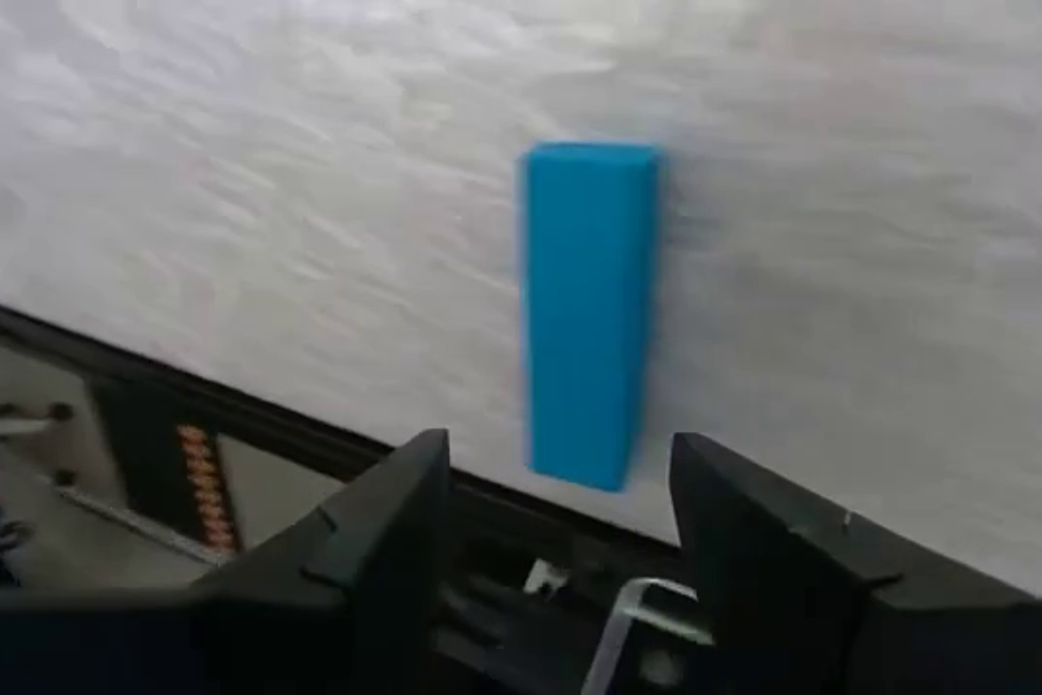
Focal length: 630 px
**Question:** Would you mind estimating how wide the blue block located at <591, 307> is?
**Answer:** 28 millimeters

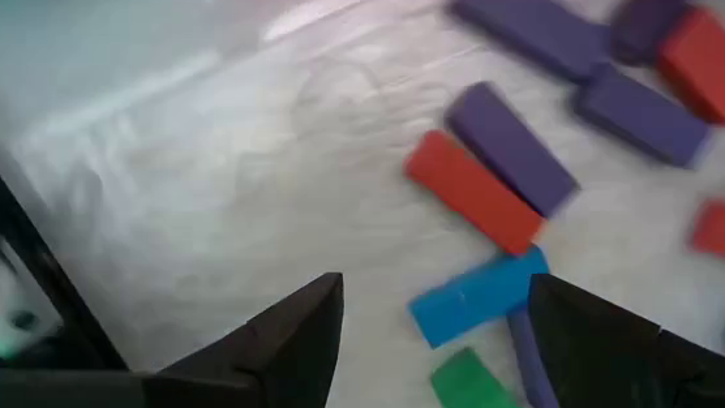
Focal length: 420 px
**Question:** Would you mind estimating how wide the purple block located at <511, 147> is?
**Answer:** 26 millimeters

